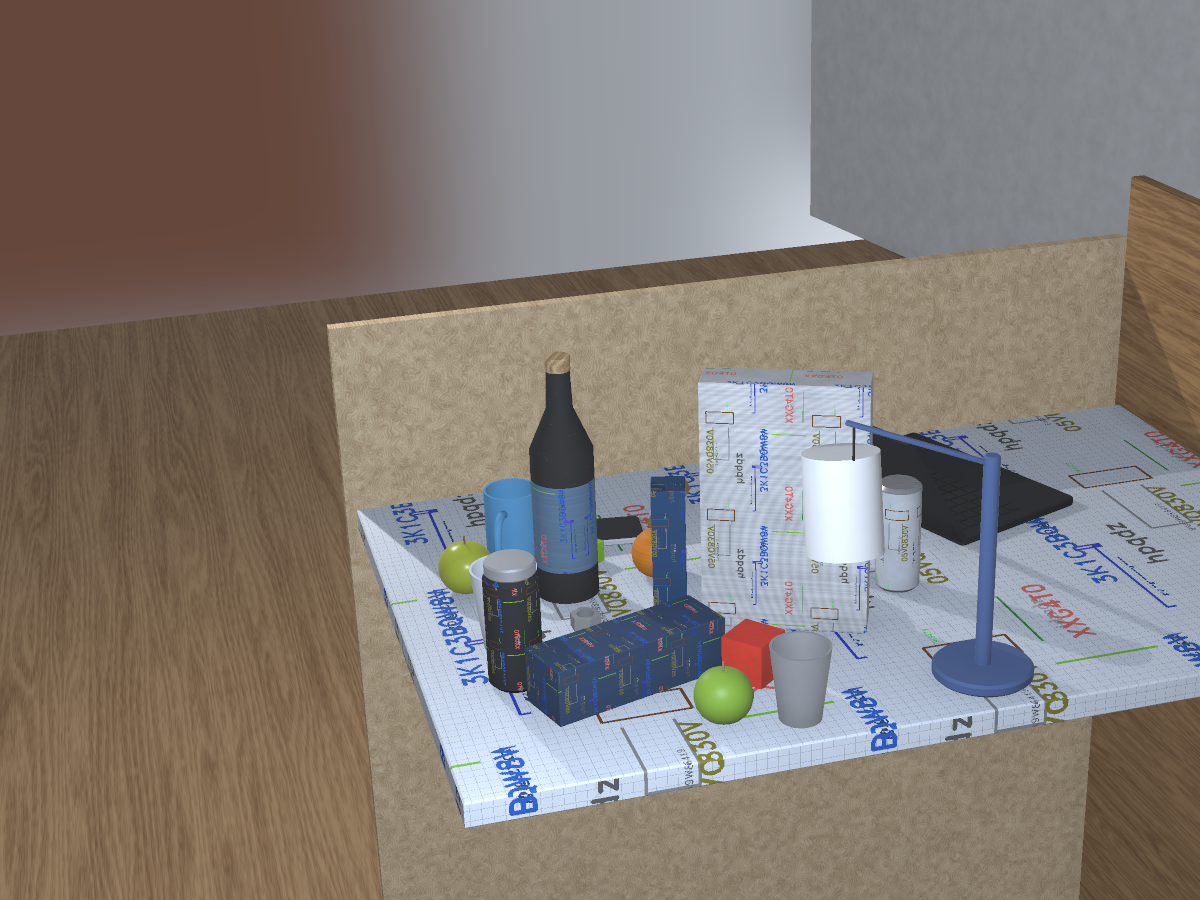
[INFO] Euclidean the nut at (584, 618)–the jar at (510, 616): 0.2 m.
[INFO] sensor-to-nut at (584, 618) distance: 2.2 m.
[INFO] depth at the jar at (510, 616): 2.0 m.
[INFO] camera-to-block at (750, 650) distance: 2.0 m.
